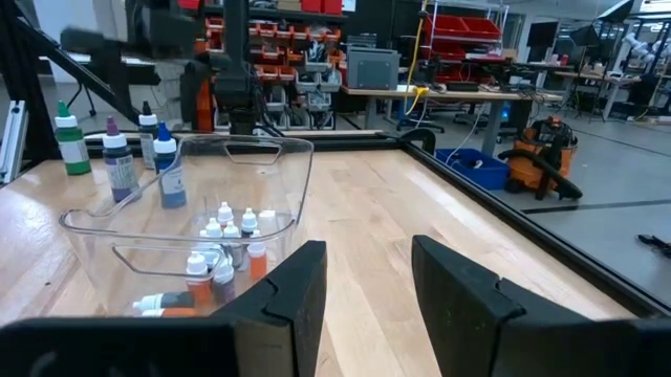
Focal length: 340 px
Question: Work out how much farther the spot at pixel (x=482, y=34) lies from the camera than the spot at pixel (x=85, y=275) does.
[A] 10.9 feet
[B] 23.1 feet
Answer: A

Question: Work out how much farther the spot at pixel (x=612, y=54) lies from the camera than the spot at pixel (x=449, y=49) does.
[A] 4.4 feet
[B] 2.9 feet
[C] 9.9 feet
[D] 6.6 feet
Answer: B

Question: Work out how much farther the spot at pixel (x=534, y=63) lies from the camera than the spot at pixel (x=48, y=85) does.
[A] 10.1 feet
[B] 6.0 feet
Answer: A

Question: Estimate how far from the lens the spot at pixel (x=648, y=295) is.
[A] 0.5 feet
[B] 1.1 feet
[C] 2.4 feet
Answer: B

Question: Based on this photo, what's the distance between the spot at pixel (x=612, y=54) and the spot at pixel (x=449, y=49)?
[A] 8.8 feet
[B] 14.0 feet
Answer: A

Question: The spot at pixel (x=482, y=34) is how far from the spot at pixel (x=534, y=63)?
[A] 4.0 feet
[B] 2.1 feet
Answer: B

